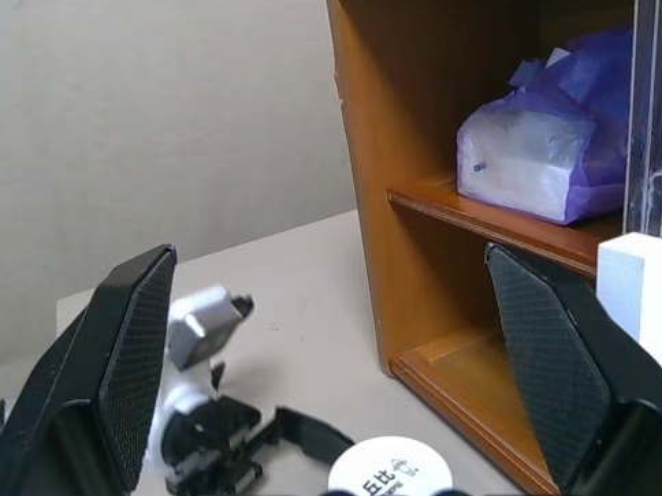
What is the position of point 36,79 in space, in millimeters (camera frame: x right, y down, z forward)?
(-422, -241, 724)

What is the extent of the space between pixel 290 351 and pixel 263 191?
0.455 meters

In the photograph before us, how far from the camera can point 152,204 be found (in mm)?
837

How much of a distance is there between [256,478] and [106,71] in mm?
641

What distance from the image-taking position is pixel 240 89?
83.6 centimetres

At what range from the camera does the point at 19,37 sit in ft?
2.304

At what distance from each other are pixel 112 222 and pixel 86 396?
2.698ft

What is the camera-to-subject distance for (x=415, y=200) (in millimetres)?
345

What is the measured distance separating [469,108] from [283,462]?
27.5cm

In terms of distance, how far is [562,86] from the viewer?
0.912 feet

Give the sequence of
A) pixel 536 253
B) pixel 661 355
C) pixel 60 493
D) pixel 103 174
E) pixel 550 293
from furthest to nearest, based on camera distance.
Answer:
pixel 103 174 > pixel 536 253 > pixel 661 355 > pixel 550 293 > pixel 60 493

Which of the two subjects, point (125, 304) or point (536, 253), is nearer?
point (125, 304)

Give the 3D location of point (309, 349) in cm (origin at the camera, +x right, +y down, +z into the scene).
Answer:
(-2.0, 9.3, 49.6)

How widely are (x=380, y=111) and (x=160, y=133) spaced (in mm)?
558

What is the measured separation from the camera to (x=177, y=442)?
312 millimetres

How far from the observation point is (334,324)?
0.526 m

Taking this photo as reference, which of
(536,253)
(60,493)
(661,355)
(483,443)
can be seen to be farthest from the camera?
(483,443)

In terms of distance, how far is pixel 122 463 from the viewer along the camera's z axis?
7.3cm

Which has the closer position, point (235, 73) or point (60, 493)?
point (60, 493)

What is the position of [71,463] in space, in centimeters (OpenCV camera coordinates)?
(-3.4, 2.8, 6.7)

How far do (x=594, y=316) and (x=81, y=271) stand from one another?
86.3 cm

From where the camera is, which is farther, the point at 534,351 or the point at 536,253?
the point at 536,253

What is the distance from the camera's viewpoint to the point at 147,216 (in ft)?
2.754
